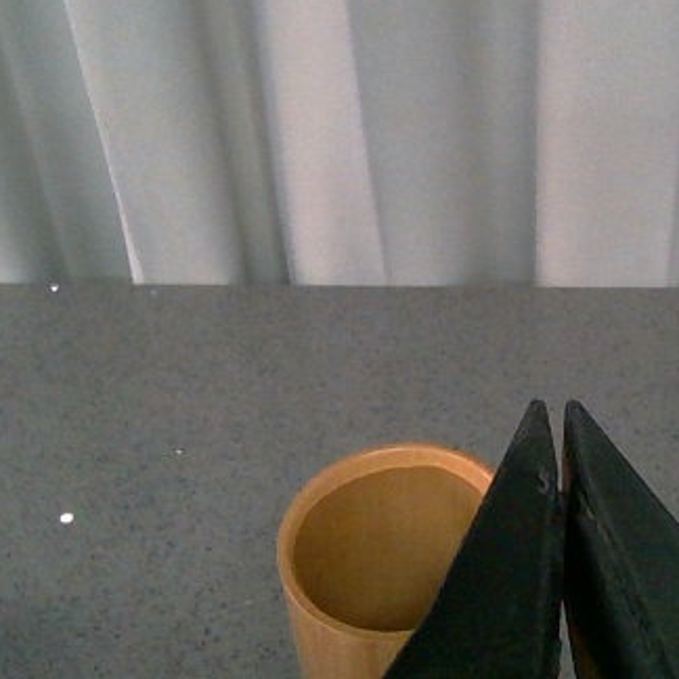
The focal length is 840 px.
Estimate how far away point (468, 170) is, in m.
0.62
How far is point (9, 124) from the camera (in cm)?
63.1
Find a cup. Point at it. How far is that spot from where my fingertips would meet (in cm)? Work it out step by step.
Where the fingertips would meet: at (530, 425), depth ≈ 10.0 cm
Cup: at (376, 524), depth ≈ 30.4 cm
Forward = object depth − fingertip depth = 30.4 − 10.0 = 20.4 cm
Right of the fingertips ≈ -4.0 cm
Down from the fingertips ≈ 8.2 cm
Distance = √(forward² + right² + down²) = √(20.4² + (-4.0)² + 8.2²) = 22.3 cm
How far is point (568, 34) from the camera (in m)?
0.54
